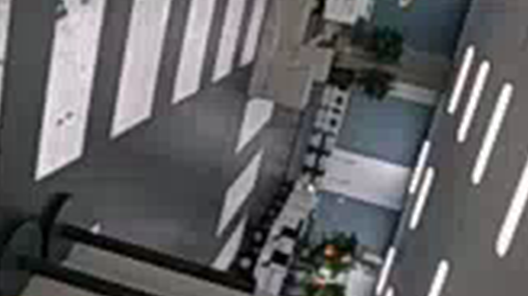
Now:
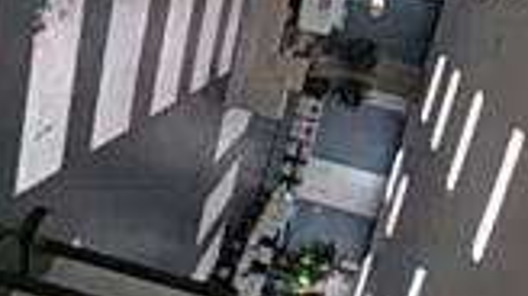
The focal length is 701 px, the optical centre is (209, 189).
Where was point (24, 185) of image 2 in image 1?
[44, 171]
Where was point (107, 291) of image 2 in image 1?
[126, 277]
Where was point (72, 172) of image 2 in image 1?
[92, 159]
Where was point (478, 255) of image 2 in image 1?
[502, 249]
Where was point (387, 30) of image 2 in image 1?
[415, 20]
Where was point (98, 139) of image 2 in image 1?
[118, 127]
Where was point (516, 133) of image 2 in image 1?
out of view
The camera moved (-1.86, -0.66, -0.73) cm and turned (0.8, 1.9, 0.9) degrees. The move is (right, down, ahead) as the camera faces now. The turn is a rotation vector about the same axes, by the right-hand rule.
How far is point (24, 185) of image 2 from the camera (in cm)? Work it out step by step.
Same point in image 1: (44, 171)
Lens distortion: small
With the camera's turn undone = (44, 171) rotated by (-0.8, -1.9, -0.9) degrees = (19, 183)
Parallax in x = 19 - 24 = -5 px, too small to triangulate
Estimated depth ~ 272.6 cm
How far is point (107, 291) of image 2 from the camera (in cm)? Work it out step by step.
Same point in image 1: (126, 277)
Lens distortion: small
With the camera's turn undone = (126, 277) rotated by (-0.8, -1.9, -0.9) degrees = (104, 289)
Parallax in x = 104 - 107 = -3 px, too small to triangulate
Estimated depth ~ 325.1 cm
